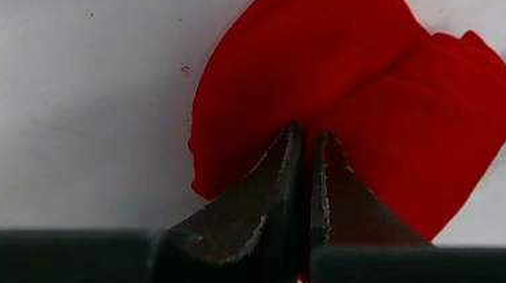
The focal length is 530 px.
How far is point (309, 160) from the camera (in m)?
0.124
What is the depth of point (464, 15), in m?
0.191
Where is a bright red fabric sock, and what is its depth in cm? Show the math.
Location: (328, 52)
Edges: (226, 35), (467, 195)
Size in pixels = sqrt((467 - 226)^2 + (195 - 35)^2) = 289 px
Real size ≈ 8.2 cm
Depth = focal length * real size / size in pixels = 530 * 8.2 / 289 = 15.0 cm
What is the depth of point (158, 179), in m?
0.134
